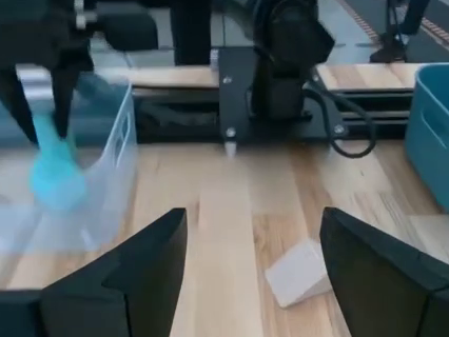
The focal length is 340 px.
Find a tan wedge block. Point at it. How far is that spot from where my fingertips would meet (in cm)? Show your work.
Where the fingertips would meet: at (257, 221), depth ≈ 10.9 cm
Tan wedge block: at (297, 272), depth ≈ 22.0 cm
Ahead = object depth − fingertip depth = 22.0 − 10.9 = 11.1 cm
Right of the fingertips ≈ 3.7 cm
Down from the fingertips ≈ 5.2 cm
Straight-line distance = √(ahead² + right² + down²) = √(11.1² + 3.7² + 5.2²) = 12.8 cm
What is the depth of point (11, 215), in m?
0.235
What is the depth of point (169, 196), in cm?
28.3
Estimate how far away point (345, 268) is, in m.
0.088
